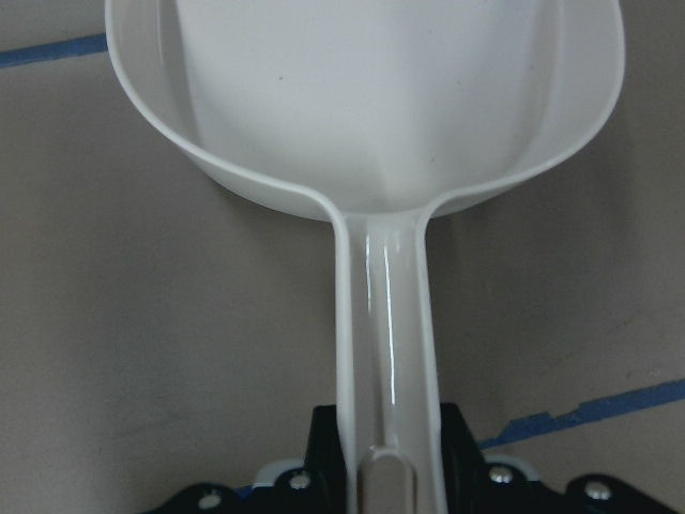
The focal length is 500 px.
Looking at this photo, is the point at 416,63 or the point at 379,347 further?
the point at 416,63

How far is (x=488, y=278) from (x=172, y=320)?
0.522 feet

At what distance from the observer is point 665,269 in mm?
257

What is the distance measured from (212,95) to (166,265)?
0.281ft

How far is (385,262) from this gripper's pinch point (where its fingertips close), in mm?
57

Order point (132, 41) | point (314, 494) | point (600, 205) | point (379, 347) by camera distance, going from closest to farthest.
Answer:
point (314, 494) < point (379, 347) < point (132, 41) < point (600, 205)

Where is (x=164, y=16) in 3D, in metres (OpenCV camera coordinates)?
(-0.084, -0.112, 0.230)

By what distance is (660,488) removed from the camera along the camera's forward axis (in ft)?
0.767

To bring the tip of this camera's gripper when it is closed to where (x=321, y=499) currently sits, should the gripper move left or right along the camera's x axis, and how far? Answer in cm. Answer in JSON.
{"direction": "left", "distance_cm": 1.8}

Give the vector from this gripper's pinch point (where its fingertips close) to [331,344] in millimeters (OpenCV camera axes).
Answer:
(-19, -16, 81)

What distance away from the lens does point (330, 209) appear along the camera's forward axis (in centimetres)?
16.6

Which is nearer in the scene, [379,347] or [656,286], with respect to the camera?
[379,347]

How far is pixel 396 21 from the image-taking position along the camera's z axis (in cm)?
24.9

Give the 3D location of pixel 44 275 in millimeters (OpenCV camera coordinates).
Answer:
(-148, 8, 244)

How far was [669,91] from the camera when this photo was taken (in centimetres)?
28.1

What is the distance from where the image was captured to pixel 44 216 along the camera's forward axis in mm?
250

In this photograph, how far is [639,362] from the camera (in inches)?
9.73

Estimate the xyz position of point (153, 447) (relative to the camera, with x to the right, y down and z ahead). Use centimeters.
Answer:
(-8.9, 8.7, 22.9)

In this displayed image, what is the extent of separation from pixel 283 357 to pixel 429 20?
0.183 meters

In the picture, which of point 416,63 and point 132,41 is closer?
point 132,41

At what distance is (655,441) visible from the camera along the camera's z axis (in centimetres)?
23.9

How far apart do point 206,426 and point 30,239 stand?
0.421 feet

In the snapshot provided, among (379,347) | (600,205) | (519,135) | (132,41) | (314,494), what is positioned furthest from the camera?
(600,205)

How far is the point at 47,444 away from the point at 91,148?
147mm

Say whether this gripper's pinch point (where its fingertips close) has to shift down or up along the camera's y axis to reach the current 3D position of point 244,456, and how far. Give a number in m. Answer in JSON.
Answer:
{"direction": "down", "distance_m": 0.034}

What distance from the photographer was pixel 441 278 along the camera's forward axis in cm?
25.3

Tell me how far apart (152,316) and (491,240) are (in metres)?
0.176
